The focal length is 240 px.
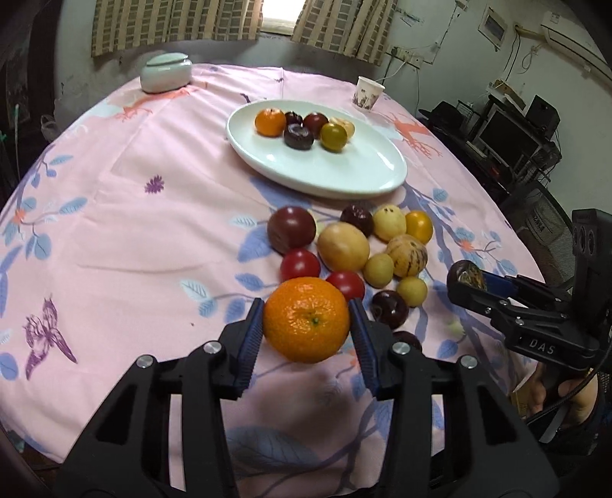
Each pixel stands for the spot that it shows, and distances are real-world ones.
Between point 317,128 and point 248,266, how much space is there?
9.42 inches

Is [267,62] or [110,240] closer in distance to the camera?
[110,240]

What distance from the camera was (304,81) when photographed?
1.883ft

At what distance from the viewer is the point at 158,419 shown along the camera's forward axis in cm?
4.6

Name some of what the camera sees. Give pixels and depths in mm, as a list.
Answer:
- desk (115, 238): 161 mm
- white plate (344, 172): 295 mm
- dark red round fruit (291, 230): 178 mm
- dark plum (389, 308): 167 mm
- large yellow fruit (342, 246): 181 mm
- lidded white jar (164, 72): 354 mm

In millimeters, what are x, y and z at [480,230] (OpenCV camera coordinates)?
(282, -20, 305)

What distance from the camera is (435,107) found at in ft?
3.57

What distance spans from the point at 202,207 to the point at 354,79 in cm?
126.9

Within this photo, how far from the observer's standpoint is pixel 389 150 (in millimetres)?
338

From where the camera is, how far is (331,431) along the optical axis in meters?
0.11

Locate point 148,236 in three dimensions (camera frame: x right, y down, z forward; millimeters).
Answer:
(-139, -6, 174)

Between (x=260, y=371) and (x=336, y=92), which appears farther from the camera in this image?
(x=336, y=92)

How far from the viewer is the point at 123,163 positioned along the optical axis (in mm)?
218

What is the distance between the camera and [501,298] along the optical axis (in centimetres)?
12.3

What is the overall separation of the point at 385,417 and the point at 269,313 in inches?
4.15

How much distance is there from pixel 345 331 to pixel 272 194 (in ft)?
0.56

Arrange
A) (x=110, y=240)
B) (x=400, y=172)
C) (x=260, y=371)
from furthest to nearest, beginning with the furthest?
1. (x=400, y=172)
2. (x=110, y=240)
3. (x=260, y=371)

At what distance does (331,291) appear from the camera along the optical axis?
0.372 ft
